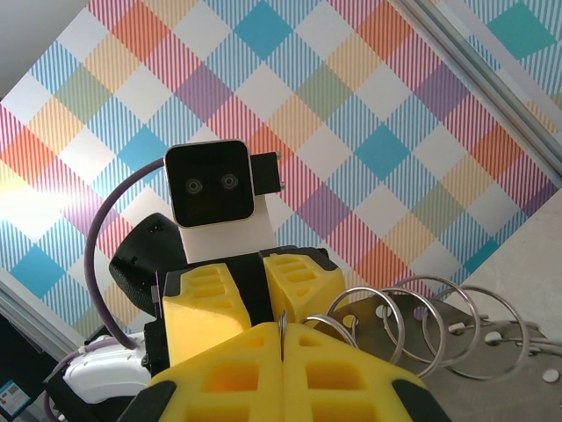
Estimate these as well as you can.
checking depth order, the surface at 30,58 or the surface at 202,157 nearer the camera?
the surface at 202,157

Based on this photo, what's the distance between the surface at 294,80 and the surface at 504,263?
53.9 cm

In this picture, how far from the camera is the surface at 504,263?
64.1 cm

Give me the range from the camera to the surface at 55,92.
70.0 cm

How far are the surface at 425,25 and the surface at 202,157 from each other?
70.5 cm

